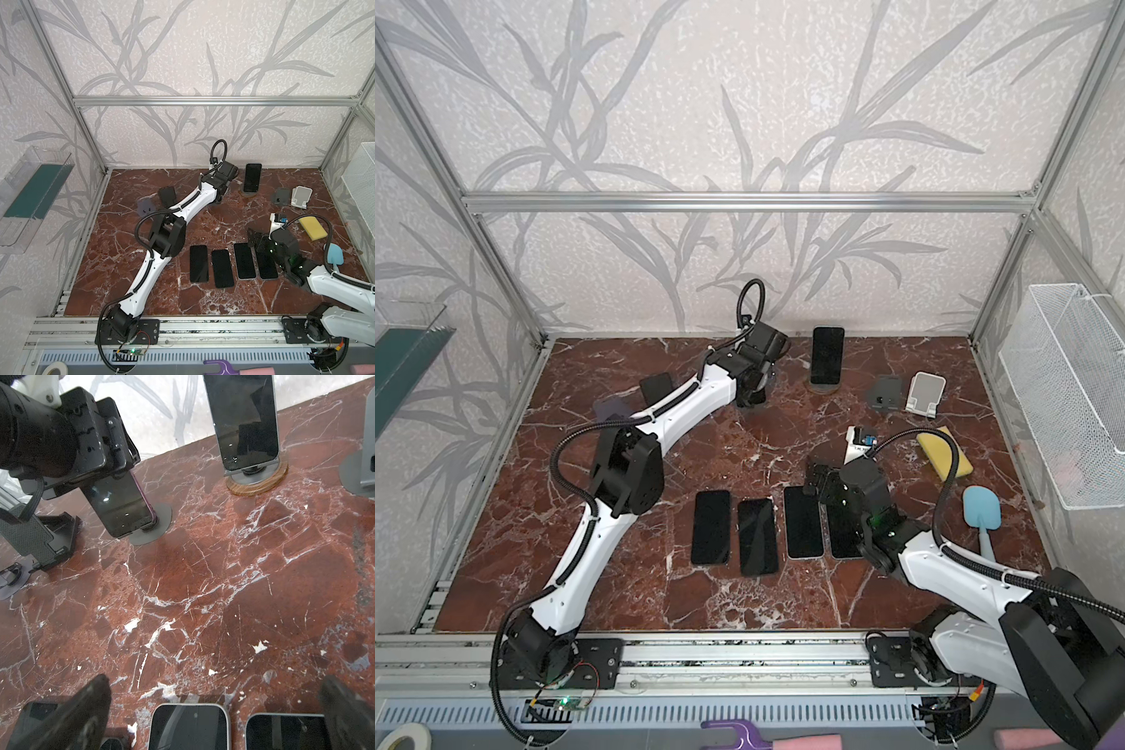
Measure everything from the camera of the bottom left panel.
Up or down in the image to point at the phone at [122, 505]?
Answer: up
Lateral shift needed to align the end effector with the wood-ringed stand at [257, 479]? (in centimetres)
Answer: right by 6.9 centimetres
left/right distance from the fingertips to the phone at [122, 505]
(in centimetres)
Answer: left by 11.5 centimetres
